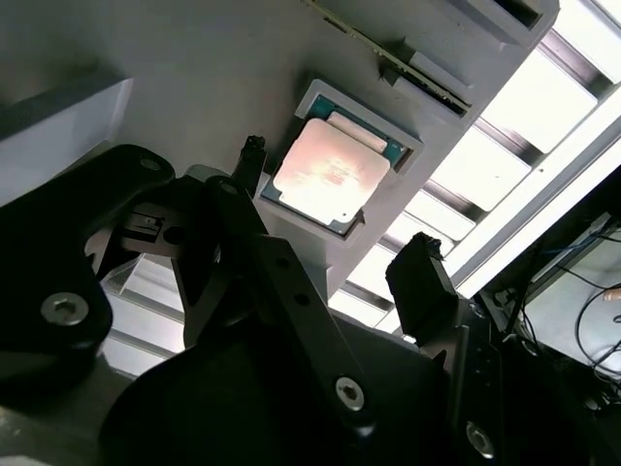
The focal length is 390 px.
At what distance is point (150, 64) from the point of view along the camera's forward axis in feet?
0.537

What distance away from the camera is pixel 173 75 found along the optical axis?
16.6 cm

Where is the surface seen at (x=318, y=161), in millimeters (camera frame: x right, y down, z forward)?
(4, -31, 171)

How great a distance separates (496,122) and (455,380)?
0.480 feet

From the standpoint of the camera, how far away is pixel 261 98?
0.171 meters

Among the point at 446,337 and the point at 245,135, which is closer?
the point at 446,337

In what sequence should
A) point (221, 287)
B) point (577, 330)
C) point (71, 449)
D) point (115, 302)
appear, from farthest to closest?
point (577, 330) > point (115, 302) > point (221, 287) > point (71, 449)

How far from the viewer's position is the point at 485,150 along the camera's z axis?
0.191 metres

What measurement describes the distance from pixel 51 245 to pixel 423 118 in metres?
0.155

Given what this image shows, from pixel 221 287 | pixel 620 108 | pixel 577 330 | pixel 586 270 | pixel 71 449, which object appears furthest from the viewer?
pixel 577 330

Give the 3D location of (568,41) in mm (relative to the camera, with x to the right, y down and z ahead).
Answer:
(112, -82, 164)

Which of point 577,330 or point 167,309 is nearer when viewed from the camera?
point 167,309

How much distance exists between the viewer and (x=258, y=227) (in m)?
0.101

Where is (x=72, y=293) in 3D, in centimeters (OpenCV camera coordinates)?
(-3.8, 1.0, 6.2)

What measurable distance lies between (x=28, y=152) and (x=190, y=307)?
0.070 metres

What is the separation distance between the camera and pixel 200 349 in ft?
0.227

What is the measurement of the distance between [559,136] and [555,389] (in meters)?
0.143

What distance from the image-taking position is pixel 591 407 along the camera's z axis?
1.567 meters

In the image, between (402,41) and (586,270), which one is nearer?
(402,41)

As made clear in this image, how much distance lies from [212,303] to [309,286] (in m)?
0.029

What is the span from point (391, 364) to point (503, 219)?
16.3 cm

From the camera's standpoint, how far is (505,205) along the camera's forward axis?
208 mm

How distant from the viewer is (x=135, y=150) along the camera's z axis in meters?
0.103
